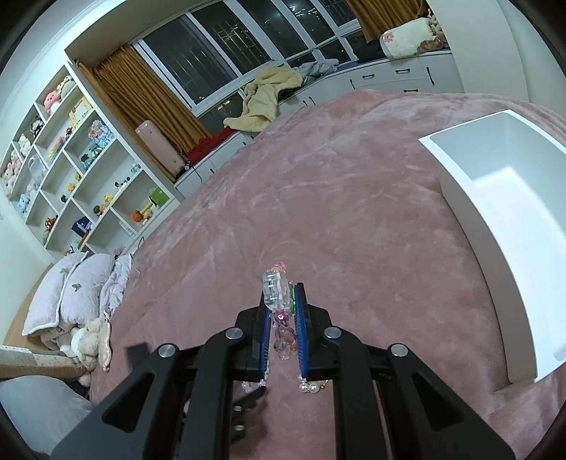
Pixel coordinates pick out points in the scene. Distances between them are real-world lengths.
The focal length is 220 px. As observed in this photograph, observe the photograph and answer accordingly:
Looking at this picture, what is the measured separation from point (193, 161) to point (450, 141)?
183.2cm

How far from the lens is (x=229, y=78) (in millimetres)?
1876

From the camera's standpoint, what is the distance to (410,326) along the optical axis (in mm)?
180

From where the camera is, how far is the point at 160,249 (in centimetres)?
89.0

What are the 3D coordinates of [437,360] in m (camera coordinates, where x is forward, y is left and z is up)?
(0.137, -0.143, -0.116)

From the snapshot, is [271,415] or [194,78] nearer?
[271,415]

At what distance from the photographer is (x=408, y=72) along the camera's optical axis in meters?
1.003

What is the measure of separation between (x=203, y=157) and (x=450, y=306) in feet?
5.977

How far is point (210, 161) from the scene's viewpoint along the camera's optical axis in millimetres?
1613

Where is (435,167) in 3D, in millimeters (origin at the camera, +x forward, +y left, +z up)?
(291, -262, 116)

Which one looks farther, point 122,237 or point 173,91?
point 173,91

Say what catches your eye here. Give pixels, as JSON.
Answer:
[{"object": "white box", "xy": [495, 219]}, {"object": "colourful bead bracelet", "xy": [278, 294]}]

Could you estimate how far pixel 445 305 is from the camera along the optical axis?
0.168 metres

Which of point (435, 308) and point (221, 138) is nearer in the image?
point (435, 308)

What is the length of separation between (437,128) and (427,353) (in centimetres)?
43.6

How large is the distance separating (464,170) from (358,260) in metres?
0.216

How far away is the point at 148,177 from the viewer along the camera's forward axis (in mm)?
1194

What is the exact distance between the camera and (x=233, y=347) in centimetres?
7.0
